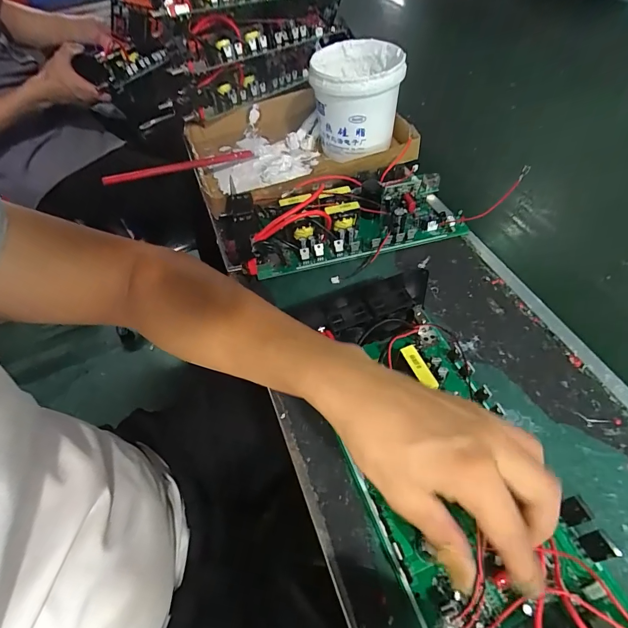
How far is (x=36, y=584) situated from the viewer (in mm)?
252

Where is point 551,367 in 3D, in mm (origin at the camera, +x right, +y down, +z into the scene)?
(215, 48, 337)

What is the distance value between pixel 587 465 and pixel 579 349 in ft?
0.358

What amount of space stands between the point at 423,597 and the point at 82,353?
4.366 feet

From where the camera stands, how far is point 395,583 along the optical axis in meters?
0.255

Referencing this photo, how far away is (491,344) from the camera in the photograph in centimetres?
35.5

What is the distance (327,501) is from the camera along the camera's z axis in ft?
0.955

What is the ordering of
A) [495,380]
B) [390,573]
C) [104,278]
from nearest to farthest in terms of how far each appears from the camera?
1. [390,573]
2. [104,278]
3. [495,380]

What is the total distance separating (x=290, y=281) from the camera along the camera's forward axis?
0.431m

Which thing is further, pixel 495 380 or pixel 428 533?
pixel 495 380

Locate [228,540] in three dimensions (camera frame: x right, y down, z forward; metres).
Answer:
(-0.098, 0.260, 0.425)

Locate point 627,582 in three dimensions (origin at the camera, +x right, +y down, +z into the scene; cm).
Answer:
(20.5, 17.5, 24.2)

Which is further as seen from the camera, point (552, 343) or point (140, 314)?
point (552, 343)

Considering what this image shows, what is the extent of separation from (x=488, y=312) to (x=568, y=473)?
0.510ft

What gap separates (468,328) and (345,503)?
20.1cm

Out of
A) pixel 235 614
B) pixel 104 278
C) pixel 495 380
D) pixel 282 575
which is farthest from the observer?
pixel 282 575

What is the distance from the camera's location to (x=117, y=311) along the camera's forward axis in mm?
306

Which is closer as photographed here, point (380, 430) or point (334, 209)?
point (380, 430)

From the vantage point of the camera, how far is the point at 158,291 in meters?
0.301

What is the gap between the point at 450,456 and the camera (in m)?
0.191

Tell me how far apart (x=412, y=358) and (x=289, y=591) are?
0.301 meters

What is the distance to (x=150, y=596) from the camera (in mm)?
311

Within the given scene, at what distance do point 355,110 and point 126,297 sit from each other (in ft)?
1.203
